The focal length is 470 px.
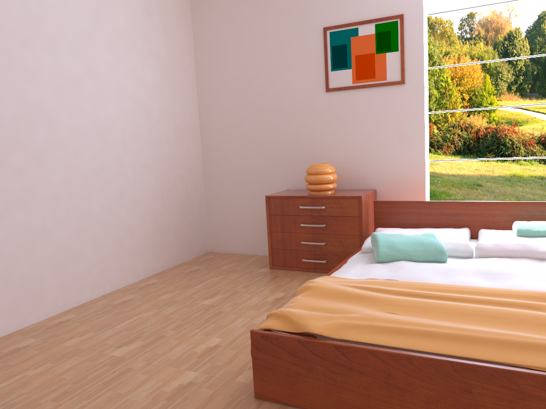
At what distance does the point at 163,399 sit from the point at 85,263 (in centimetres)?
165

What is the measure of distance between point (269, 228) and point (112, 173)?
4.28ft

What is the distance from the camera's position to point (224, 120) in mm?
4420

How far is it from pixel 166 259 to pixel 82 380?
196cm

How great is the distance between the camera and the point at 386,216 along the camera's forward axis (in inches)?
142

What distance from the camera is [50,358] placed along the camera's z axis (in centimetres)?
247

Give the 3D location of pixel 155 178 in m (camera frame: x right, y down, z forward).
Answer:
(-0.99, -0.22, 4.00)

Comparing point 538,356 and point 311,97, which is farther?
point 311,97

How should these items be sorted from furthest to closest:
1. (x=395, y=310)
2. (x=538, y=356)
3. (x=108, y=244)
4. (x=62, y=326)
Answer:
(x=108, y=244), (x=62, y=326), (x=395, y=310), (x=538, y=356)

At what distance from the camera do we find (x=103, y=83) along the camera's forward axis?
3.48 metres

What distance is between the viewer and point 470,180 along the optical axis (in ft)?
17.9

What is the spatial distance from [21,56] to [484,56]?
15.0 ft

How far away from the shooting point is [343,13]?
3.79 meters

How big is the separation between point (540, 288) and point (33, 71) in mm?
3103

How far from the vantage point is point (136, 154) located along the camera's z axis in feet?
12.4

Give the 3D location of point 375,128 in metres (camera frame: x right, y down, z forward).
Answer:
(0.82, -0.61, 3.80)

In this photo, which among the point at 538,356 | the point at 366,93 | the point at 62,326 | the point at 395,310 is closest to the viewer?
the point at 538,356

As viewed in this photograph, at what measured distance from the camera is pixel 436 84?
543 cm

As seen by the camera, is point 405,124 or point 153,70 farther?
point 153,70

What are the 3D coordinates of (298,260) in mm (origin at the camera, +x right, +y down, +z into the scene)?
(205, 451, 3827)

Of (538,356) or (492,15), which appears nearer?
(538,356)

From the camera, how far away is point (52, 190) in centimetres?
310

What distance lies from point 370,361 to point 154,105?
9.79 ft
